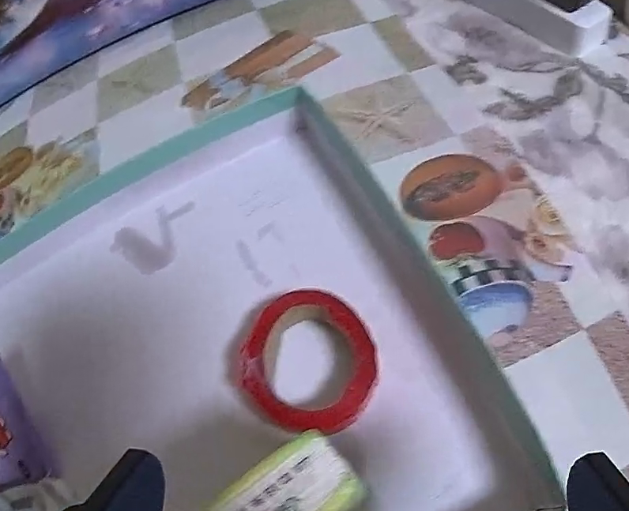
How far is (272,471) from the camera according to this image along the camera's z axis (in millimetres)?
118

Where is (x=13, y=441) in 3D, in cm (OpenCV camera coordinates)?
(-13.9, 7.9, 17.8)

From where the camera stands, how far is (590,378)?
17.3cm

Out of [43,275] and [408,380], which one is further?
[43,275]

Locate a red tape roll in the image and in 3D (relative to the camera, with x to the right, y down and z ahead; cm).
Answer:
(310, 361), at (-0.2, 4.3, 19.7)

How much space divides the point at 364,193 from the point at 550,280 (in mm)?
93

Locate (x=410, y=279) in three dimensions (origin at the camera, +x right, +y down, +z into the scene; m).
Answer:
(0.040, 0.010, 0.202)

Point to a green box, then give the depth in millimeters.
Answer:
[278, 509], 112 millimeters

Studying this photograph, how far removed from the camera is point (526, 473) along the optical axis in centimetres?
15.4

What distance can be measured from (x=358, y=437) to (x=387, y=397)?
2.0 cm

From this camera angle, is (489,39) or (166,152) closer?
(166,152)

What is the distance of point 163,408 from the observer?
7.73 inches

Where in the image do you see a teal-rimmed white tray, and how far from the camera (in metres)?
[379,281], 0.210 metres

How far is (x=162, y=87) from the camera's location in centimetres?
31.1

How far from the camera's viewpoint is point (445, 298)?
17.8 cm

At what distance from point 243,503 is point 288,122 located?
0.199 meters

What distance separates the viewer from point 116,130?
29.7 centimetres

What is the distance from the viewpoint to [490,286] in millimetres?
202

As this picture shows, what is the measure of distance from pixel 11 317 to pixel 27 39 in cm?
25.3
